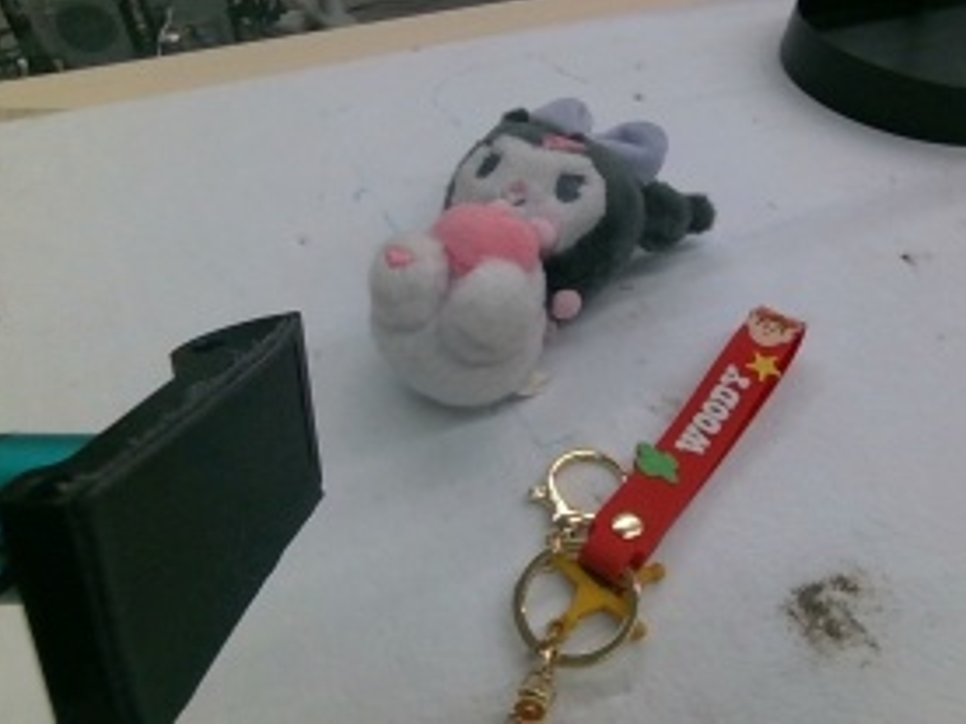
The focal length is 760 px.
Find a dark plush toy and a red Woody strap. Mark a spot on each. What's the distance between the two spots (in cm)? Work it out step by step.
Dark plush toy: at (568, 173), depth: about 23.3 cm
Red Woody strap: at (677, 463), depth: about 20.8 cm
Offset in the image plane: about 8.9 cm
Depth offset = 23.3 - 20.8 = 2.5 cm
Distance = sqrt(offset in the image plane^2 + depth offset^2) = sqrt(8.9^2 + 2.5^2) = 9.2 cm
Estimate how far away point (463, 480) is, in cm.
21.0
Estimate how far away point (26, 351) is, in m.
0.231
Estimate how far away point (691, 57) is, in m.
0.416
